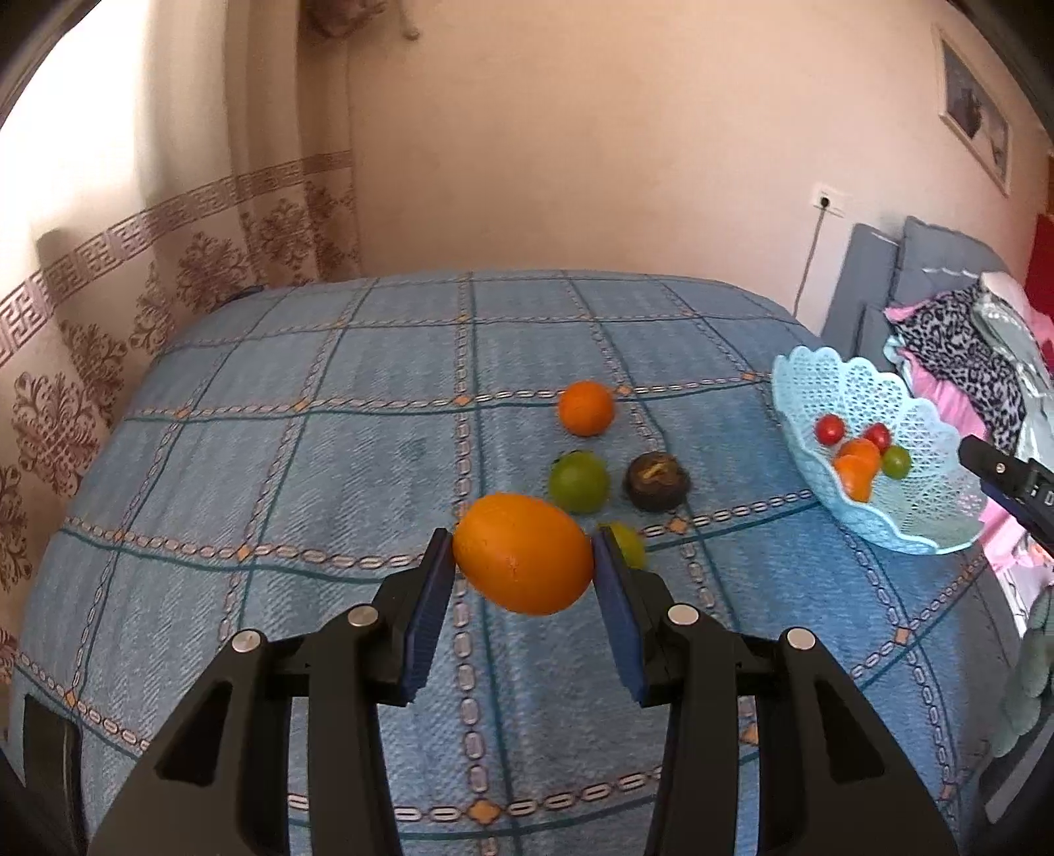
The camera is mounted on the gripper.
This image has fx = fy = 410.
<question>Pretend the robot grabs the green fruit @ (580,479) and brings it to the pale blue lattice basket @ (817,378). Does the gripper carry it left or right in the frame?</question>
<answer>right</answer>
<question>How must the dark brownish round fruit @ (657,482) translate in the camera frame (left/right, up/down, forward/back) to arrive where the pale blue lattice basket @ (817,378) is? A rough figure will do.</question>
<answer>18 centimetres to the right / 8 centimetres up / 6 centimetres forward</answer>
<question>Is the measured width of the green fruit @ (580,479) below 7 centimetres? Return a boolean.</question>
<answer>true</answer>
